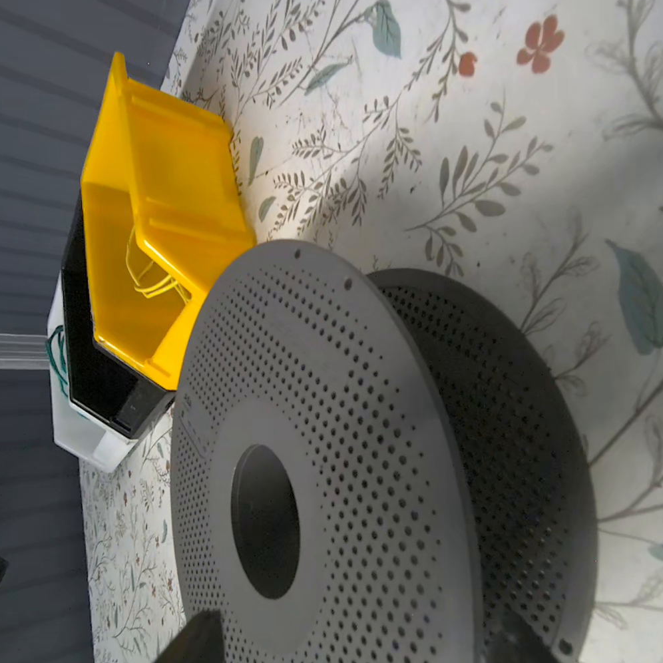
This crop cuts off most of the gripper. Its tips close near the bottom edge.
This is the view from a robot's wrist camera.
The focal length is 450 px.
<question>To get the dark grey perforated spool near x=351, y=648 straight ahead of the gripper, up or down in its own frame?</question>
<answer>down</answer>
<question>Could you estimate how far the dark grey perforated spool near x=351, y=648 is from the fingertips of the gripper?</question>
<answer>4.3 cm</answer>
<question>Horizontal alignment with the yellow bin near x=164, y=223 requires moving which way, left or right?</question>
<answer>left</answer>
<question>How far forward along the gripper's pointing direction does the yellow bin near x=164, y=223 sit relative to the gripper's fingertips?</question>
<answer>20.8 cm</answer>
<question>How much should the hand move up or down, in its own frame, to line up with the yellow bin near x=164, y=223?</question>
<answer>4.8 cm up</answer>
